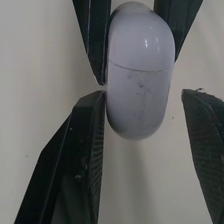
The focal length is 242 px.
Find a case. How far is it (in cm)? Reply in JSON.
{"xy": [137, 78], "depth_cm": 7.5}
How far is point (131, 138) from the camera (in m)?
0.08
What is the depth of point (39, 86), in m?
0.20
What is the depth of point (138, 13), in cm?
8.4
